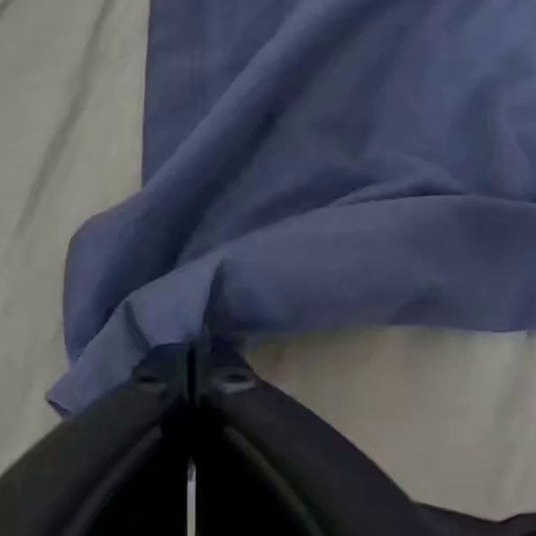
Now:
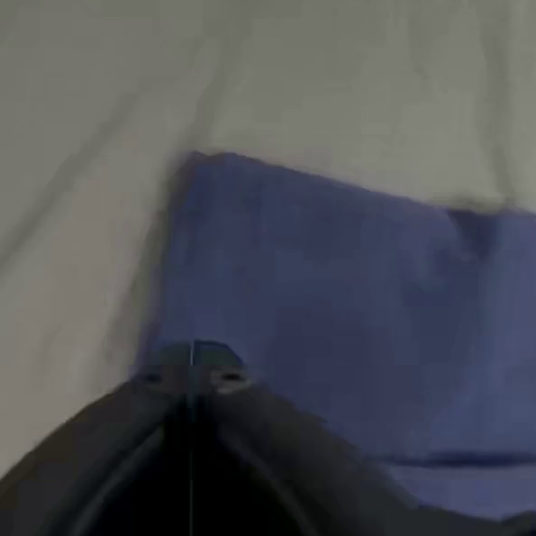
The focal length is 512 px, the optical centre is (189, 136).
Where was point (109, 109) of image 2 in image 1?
out of view
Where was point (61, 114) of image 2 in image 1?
out of view
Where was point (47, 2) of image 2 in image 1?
out of view
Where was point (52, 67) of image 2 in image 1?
out of view
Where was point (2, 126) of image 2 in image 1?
out of view
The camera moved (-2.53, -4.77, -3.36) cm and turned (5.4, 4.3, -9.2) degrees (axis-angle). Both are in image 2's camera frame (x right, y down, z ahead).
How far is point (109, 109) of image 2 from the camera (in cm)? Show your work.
Same point in image 1: out of view, so can't triangulate
Depth by eye ≈ 22.6 cm
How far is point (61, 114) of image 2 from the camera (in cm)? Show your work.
Same point in image 1: out of view, so can't triangulate
Depth by eye ≈ 22.0 cm
